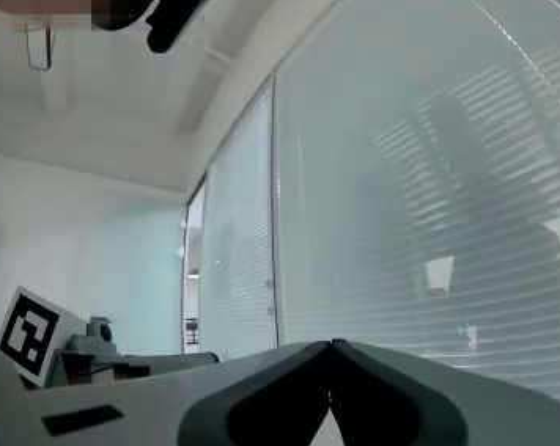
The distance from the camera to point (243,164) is 139.5cm.
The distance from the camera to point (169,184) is 293.8cm.
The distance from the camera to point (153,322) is 228.2cm.
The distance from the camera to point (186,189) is 293.0cm.
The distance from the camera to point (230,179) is 155.0cm.
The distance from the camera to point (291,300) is 79.5cm.
